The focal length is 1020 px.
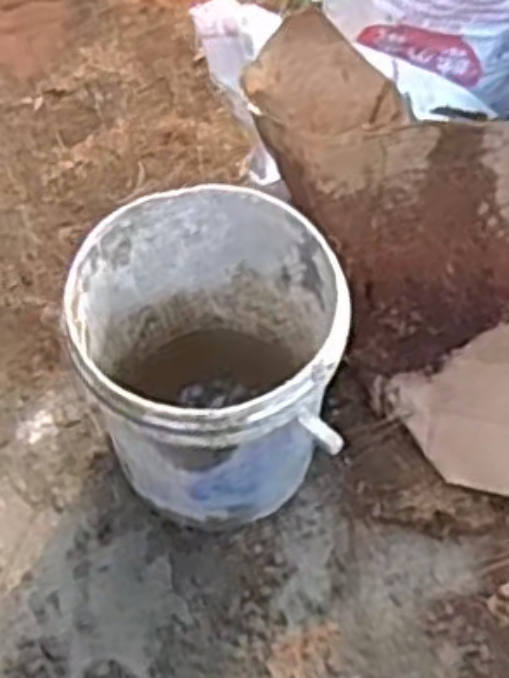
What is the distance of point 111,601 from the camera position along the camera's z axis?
4.097 feet

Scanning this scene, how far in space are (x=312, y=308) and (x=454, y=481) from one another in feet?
0.97

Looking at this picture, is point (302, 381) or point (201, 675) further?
point (201, 675)

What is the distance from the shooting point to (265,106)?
45.46 inches

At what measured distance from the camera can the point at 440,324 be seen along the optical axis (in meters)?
1.28

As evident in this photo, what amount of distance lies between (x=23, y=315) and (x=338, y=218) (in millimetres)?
483

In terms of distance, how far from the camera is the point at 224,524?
127.1 cm

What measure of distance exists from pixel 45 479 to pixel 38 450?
0.04 m

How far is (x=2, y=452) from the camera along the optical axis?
4.361 feet

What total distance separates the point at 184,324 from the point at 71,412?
0.632 ft

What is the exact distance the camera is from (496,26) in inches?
51.63

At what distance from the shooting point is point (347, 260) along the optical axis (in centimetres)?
124.0

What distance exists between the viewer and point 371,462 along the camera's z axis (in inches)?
51.84

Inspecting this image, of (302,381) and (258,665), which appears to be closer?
(302,381)

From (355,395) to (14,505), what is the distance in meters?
0.46

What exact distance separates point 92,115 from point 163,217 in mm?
457

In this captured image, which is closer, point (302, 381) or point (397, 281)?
point (302, 381)

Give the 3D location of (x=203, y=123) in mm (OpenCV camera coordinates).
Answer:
(-78, -329, 1526)

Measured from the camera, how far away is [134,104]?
154.7cm

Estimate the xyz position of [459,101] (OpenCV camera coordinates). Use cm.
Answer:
(27.6, -32.0, 135.5)

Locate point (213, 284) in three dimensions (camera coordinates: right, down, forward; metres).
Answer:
(-0.052, -0.069, 1.276)
